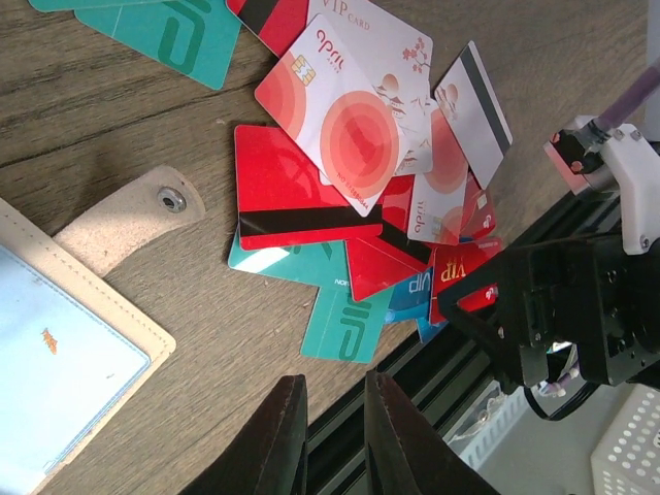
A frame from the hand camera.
[request] am I lined up on the white VIP card at (317, 93) to within 3 centimeters
Options: No | Yes
[reply] No
[request] how far is the white VIP card at (317, 93) in front of gripper along the direction its pointing
Options: 13.1 centimeters | 6.1 centimeters
[reply] 13.1 centimeters
[request] Work out how far left or right the teal card at (344, 327) is from the claw. Measure in cm.
[reply] 0.5 centimeters right
